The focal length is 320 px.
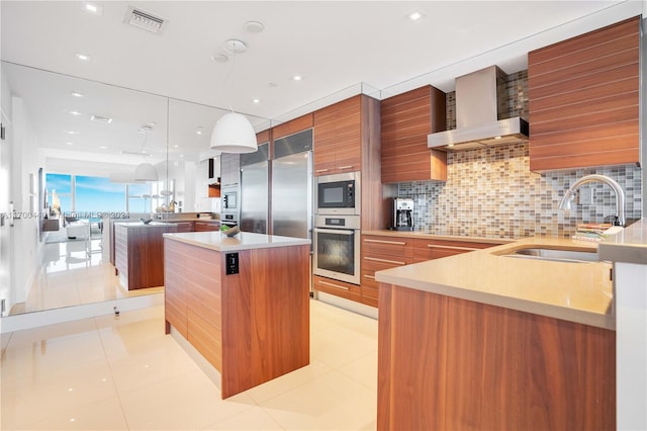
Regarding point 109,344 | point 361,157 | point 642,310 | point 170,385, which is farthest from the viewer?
point 361,157

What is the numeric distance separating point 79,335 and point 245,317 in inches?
77.8

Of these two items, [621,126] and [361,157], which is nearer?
[621,126]

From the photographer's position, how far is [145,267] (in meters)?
4.24

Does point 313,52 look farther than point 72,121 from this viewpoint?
No

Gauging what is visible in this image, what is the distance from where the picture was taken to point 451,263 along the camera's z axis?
128 cm

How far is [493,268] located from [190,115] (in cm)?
432

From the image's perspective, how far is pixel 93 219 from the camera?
3809 mm

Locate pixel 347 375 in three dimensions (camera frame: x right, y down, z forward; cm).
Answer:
(16, 111, 221)

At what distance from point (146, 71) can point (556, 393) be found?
12.8 feet

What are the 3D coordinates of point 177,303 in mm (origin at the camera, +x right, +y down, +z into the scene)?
(-1219, 730, 2670)

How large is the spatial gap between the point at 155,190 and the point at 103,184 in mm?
589

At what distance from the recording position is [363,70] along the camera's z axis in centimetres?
328

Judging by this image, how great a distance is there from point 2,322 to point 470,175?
4668 millimetres

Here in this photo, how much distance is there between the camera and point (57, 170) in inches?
148

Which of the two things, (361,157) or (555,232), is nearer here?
(555,232)

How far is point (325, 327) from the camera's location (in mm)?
3127

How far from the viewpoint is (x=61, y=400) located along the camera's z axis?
6.24 feet

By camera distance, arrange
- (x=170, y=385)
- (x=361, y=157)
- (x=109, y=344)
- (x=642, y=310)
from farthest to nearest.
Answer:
(x=361, y=157)
(x=109, y=344)
(x=170, y=385)
(x=642, y=310)

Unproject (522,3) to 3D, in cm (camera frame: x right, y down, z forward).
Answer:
(140, -149, 225)

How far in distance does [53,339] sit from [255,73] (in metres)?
3.10

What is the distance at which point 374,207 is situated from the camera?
3658 millimetres

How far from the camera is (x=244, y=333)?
2.01 m
